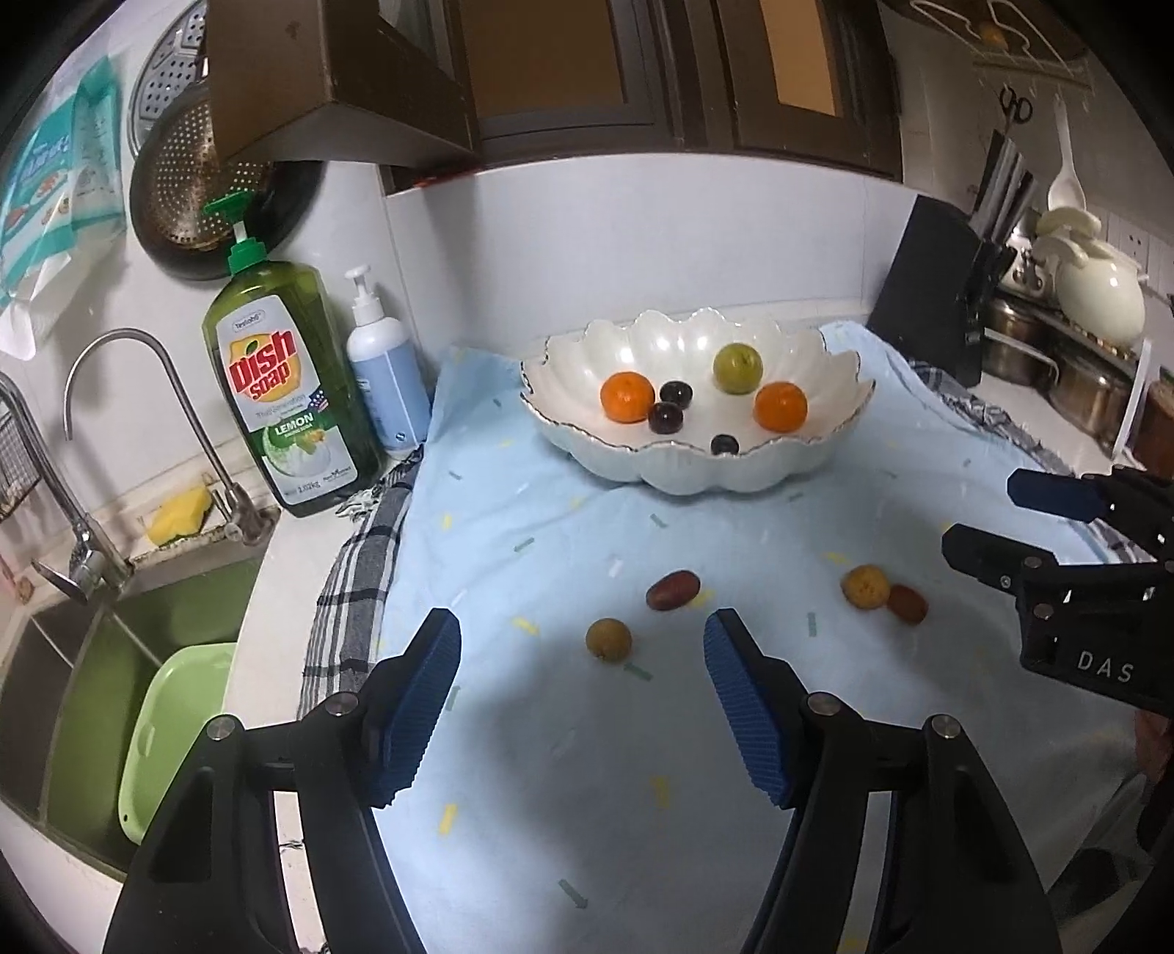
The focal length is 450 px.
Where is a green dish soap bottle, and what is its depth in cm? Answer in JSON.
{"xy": [279, 362], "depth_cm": 28.0}
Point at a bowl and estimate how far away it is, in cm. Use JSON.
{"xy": [666, 349], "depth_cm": 44.6}
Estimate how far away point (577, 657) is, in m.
0.22
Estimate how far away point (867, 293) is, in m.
0.51
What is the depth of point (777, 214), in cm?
42.0
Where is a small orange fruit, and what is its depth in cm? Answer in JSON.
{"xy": [625, 395], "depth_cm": 37.0}
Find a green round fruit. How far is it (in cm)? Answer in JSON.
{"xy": [735, 365], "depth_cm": 38.3}
